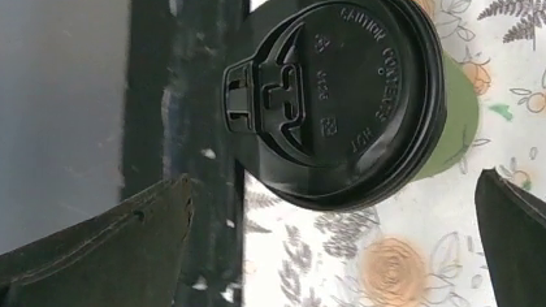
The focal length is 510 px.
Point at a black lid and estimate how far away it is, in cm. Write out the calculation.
Position in the image: (333, 93)
Endpoints: (224, 101), (443, 82)
Apparent size = sqrt((443 - 224)^2 + (101 - 82)^2) = 220 px
True size ≈ 8.3 cm
Depth = focal length * true size / apparent size = 510 * 8.3 / 220 = 19.2 cm
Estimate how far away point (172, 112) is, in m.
0.389
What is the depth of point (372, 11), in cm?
17.6
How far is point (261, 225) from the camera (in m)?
0.335
